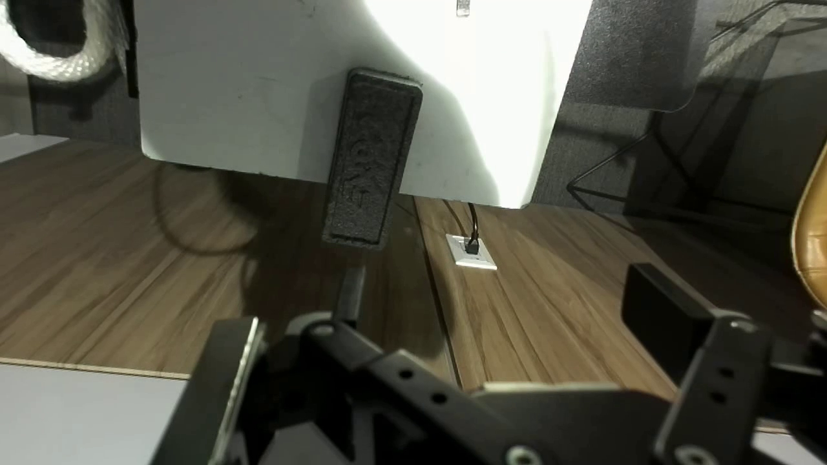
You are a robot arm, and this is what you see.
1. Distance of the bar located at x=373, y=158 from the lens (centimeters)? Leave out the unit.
34.1
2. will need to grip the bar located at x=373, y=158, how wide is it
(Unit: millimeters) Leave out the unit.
51
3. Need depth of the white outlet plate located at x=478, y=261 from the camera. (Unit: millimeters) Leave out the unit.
993
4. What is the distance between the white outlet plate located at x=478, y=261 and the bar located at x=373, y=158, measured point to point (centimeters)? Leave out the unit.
68.2
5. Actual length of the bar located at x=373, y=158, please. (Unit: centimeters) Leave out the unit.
13.2
